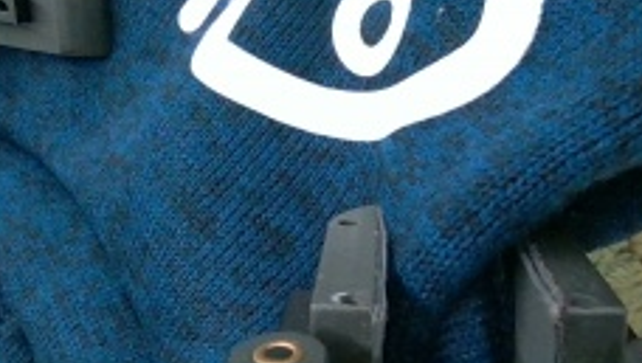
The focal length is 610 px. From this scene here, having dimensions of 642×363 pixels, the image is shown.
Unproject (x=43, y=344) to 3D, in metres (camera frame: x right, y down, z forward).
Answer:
(-0.061, 0.037, 0.141)

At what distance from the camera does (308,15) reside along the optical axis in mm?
123

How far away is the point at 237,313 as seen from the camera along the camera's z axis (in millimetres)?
116

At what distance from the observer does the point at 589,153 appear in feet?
0.251

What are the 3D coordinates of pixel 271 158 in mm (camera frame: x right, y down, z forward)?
(-9, -4, 119)

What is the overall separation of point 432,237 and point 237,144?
0.173 ft

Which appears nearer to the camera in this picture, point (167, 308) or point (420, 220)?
point (420, 220)

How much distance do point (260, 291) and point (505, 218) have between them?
52 mm

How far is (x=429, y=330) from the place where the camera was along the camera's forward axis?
0.282ft

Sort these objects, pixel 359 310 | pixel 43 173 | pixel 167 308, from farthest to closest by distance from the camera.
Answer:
pixel 43 173
pixel 167 308
pixel 359 310

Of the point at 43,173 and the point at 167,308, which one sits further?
the point at 43,173

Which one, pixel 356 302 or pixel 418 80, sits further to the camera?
pixel 418 80

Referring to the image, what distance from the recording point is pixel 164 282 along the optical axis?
0.128m

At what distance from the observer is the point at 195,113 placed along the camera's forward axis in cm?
13.4

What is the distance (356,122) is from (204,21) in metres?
0.057

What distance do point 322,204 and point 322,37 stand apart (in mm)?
32

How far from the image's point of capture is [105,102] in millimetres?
168

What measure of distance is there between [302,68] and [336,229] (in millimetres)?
41

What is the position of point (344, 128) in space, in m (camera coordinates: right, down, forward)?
(0.004, -0.009, 0.110)

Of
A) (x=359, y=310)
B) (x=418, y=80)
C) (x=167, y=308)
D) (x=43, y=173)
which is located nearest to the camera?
(x=359, y=310)

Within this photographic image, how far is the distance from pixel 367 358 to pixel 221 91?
78 millimetres

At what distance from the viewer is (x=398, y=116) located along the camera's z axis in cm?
10.0

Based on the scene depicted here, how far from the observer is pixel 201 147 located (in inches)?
5.10
